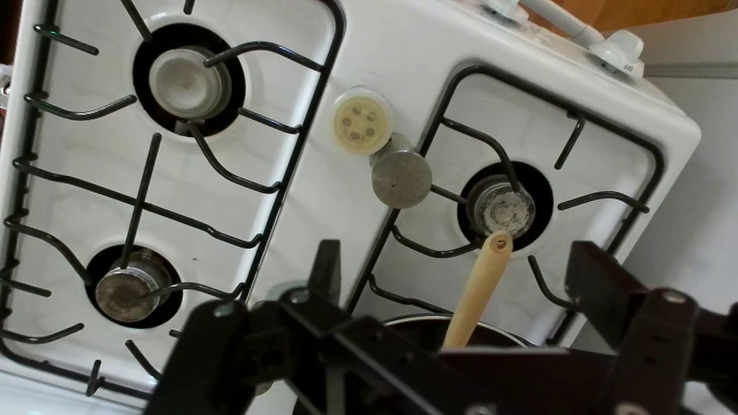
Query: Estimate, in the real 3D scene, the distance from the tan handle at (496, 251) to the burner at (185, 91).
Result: That's roughly 11.8 inches.
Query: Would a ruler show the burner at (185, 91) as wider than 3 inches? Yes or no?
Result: Yes.
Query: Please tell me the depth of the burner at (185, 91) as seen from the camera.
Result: I'd say 14.9 inches.
